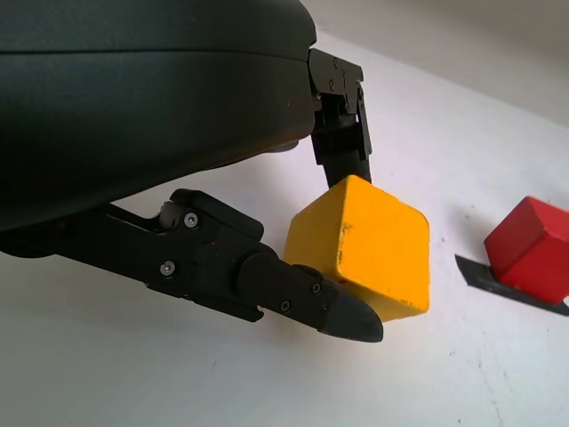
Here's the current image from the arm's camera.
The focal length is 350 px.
Find the depth of pixel <539, 22>. In meters, please. Tell me briefly.
0.47m or so.
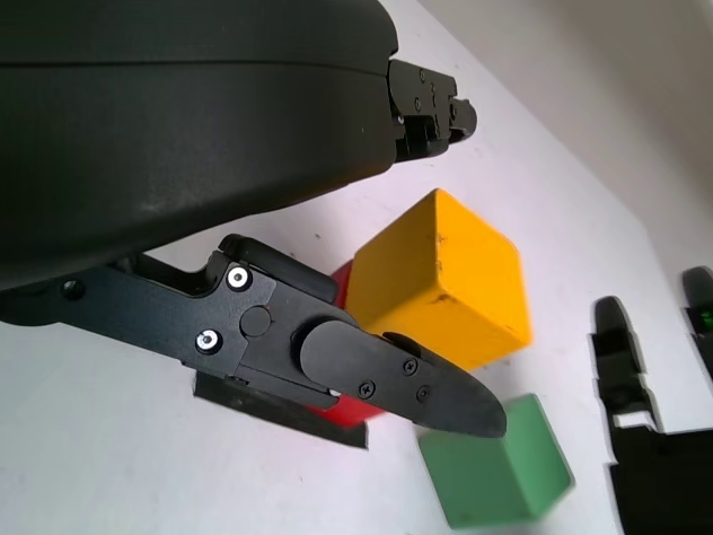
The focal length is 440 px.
Find the depth of pixel <436, 462>. In meters, please. Tell me briefly.
0.22m or so.
